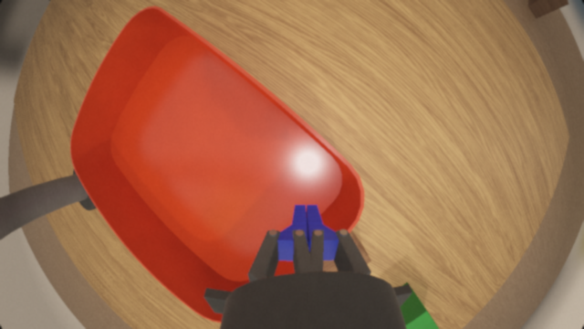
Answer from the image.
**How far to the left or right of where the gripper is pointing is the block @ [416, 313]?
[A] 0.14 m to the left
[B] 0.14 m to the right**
[B] 0.14 m to the right

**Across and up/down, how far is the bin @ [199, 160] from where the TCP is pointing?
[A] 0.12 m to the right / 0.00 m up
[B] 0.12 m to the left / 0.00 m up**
[B] 0.12 m to the left / 0.00 m up

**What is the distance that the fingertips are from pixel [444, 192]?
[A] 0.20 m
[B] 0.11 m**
[A] 0.20 m

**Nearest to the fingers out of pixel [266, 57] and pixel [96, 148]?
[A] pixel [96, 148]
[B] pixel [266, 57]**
[B] pixel [266, 57]

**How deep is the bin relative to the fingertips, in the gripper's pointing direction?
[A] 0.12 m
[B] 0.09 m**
[B] 0.09 m

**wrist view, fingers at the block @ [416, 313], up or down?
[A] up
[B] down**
[B] down

